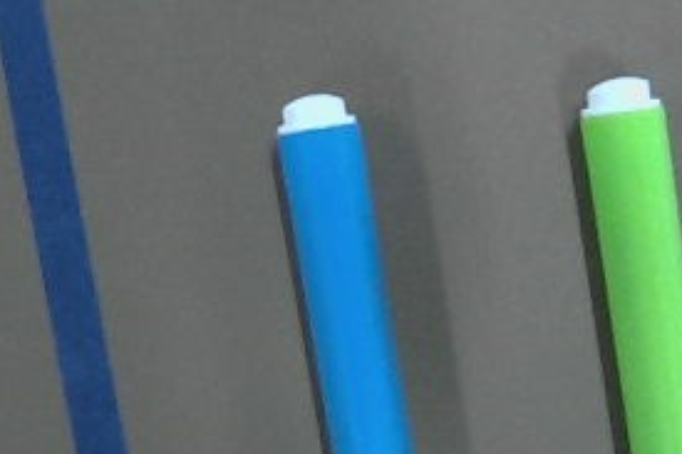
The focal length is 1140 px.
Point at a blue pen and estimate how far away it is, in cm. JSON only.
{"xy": [370, 398], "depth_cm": 21.1}
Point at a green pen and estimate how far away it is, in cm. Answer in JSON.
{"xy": [660, 375], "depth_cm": 21.2}
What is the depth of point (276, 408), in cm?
22.5
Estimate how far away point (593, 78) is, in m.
0.222
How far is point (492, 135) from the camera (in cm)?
22.3
